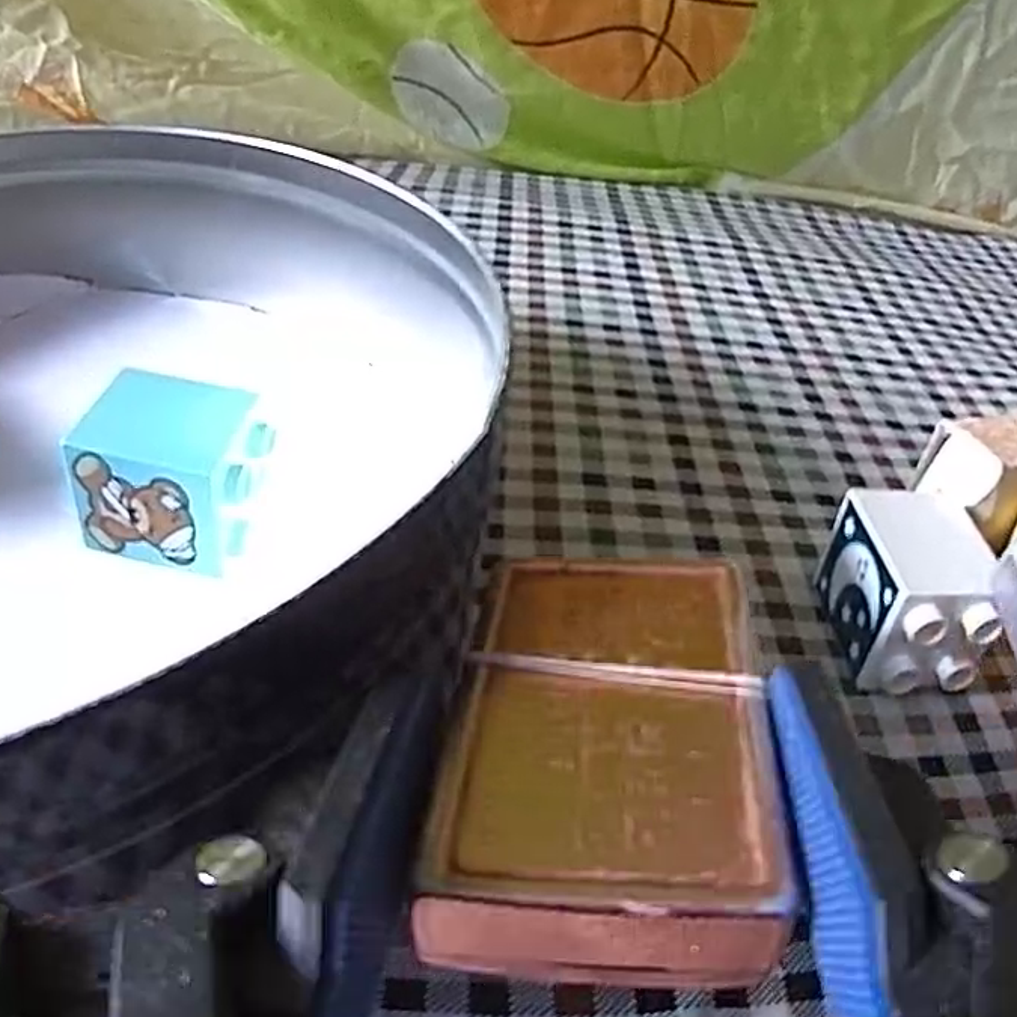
**How far should the jaws open to grab the copper-brown box seen at (x=607, y=826)?
A. 4.0 centimeters B. 2.2 centimeters**
A

**what depth is the copper-brown box seen at (x=607, y=826) at
A. 5.9 centimeters B. 9.7 centimeters**
B

**Find the distance between the copper-brown box seen at (x=607, y=826) and the light blue toy block seen at (x=163, y=458).
A. 12.6 centimeters B. 27.3 centimeters C. 59.3 centimeters D. 128.8 centimeters**
A

